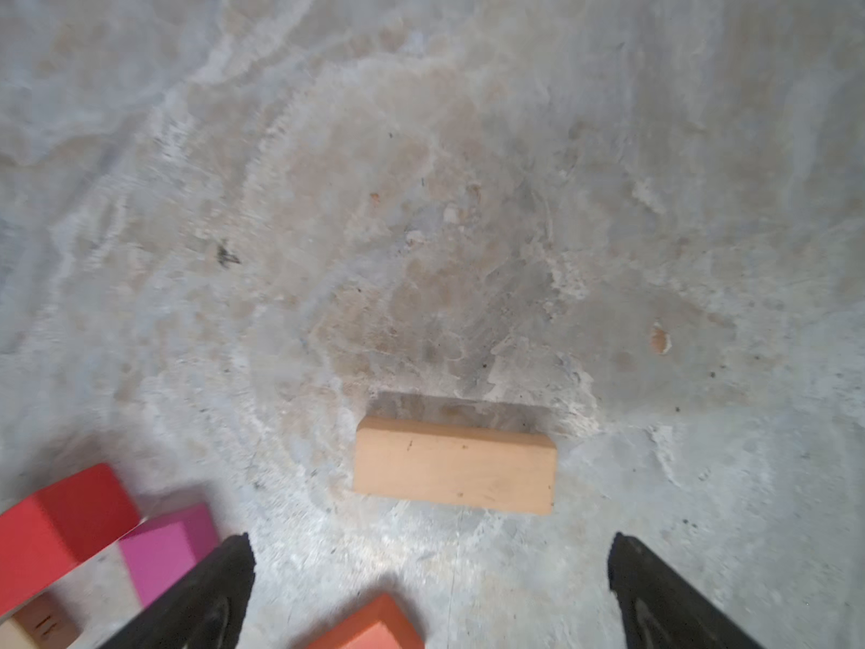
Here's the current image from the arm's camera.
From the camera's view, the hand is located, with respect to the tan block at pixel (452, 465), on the left.
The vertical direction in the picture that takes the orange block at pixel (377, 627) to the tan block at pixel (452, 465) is up.
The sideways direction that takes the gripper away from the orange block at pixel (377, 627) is right.
